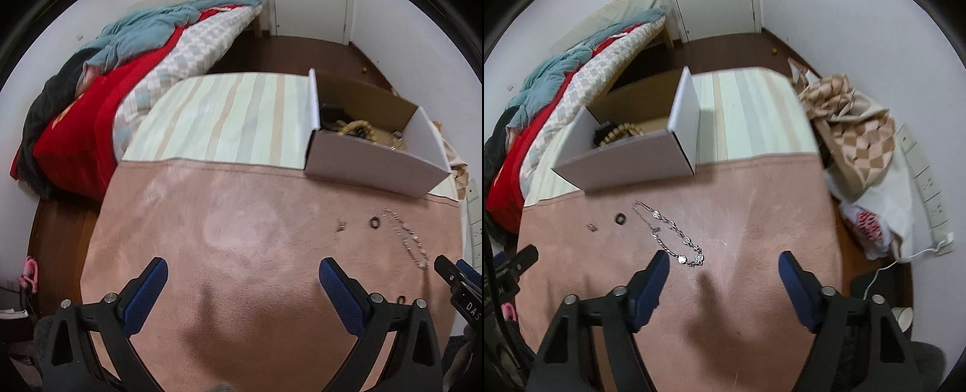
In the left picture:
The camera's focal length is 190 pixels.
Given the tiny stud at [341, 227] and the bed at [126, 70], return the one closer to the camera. the tiny stud
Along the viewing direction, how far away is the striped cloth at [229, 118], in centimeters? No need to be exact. 25 centimeters
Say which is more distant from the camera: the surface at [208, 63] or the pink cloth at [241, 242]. the surface at [208, 63]
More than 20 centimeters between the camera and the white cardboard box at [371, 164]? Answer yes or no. no
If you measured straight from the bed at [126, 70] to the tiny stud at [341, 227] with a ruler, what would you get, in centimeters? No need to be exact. 57 centimeters
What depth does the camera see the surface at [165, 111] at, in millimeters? 276 millimeters
